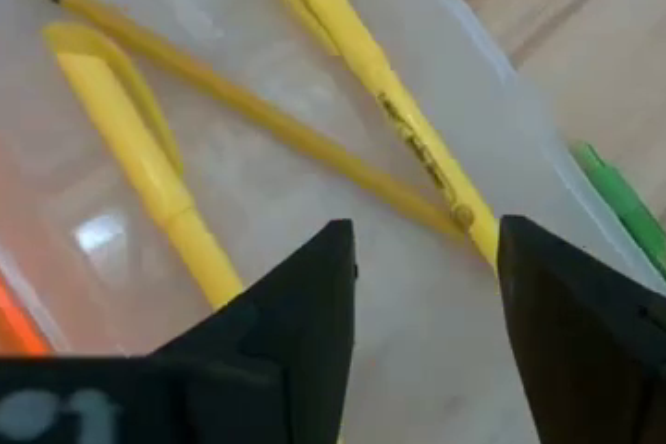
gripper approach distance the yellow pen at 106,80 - 6.4 cm
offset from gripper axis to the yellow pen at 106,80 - 8.6 cm to the left, 1.5 cm up
